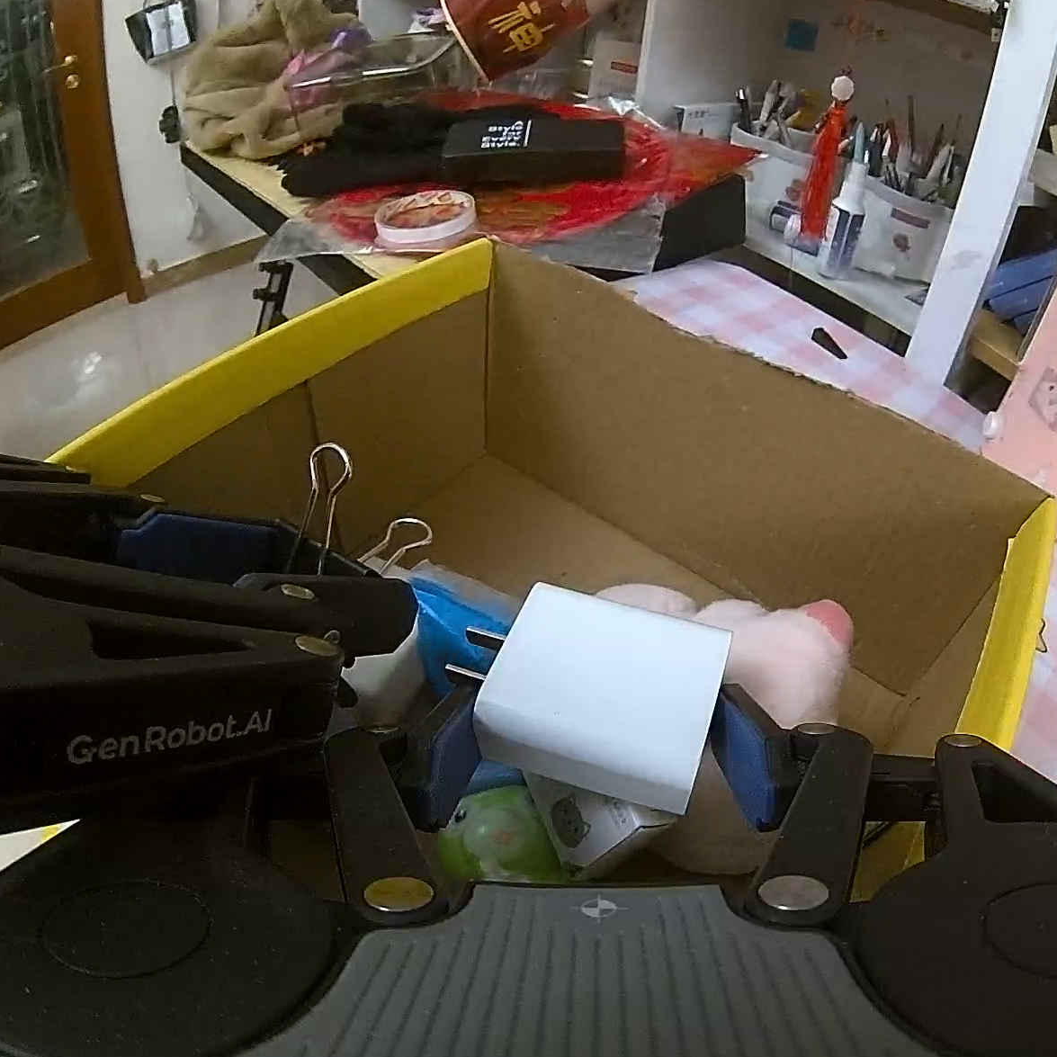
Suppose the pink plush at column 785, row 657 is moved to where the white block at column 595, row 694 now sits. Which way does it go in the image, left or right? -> left
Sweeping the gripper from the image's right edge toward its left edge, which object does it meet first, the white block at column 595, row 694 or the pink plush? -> the pink plush
